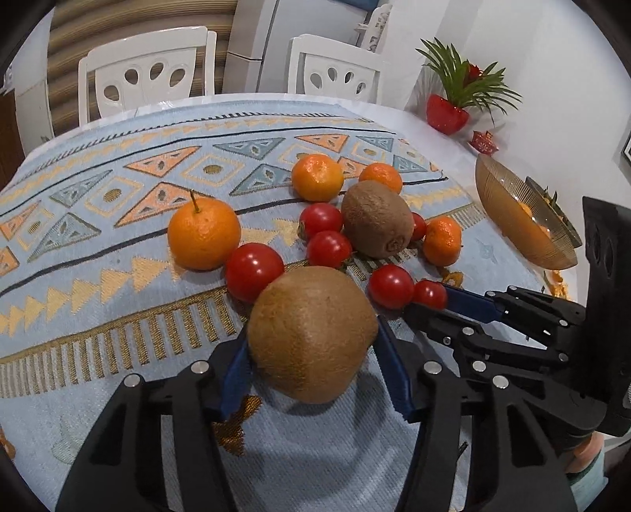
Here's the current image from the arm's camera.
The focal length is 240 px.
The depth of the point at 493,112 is 577 millimetres.
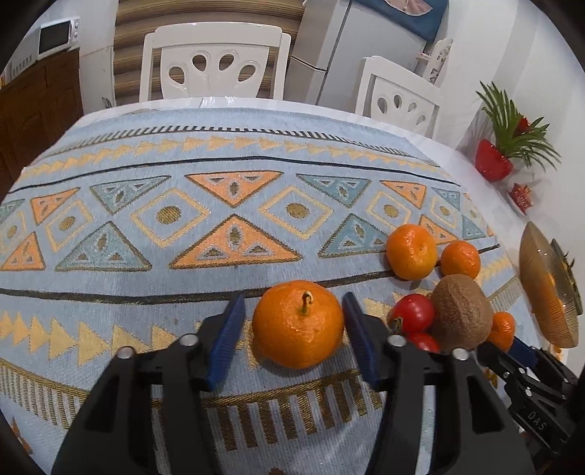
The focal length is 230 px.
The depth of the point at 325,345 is 95 millimetres.
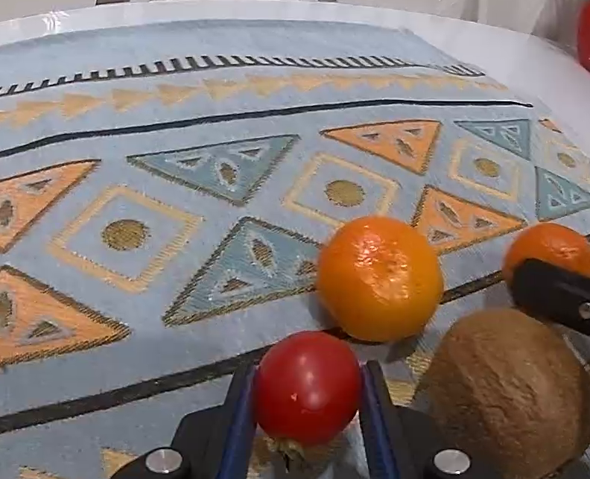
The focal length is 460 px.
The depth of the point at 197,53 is 300 millimetres.
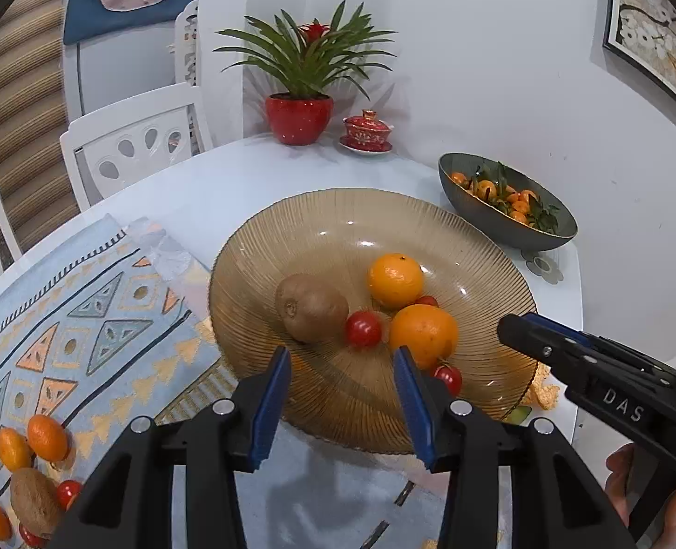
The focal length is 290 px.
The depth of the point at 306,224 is 295 millimetres.
